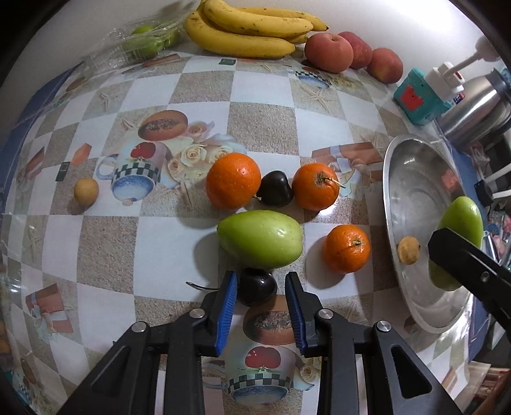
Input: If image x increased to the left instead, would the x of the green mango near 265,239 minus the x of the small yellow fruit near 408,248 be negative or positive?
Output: positive
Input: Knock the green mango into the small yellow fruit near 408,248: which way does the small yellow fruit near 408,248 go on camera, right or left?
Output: right
